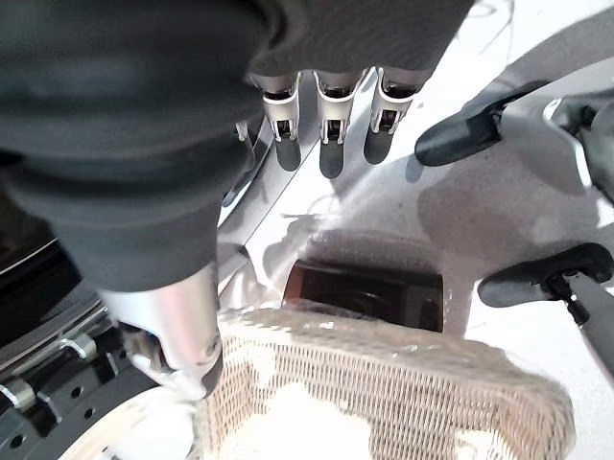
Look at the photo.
(1) How far does the camera sit from point (331,333) (cm)?
Solution: About 25.7 cm.
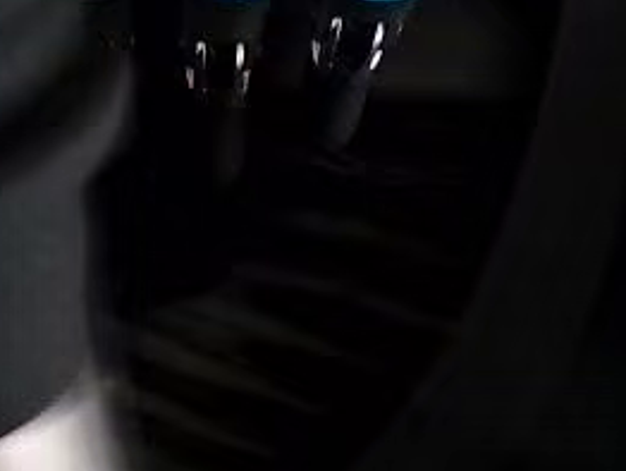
(2) How far does the camera sit from point (39,142) (cm)?
Solution: About 7.0 cm.
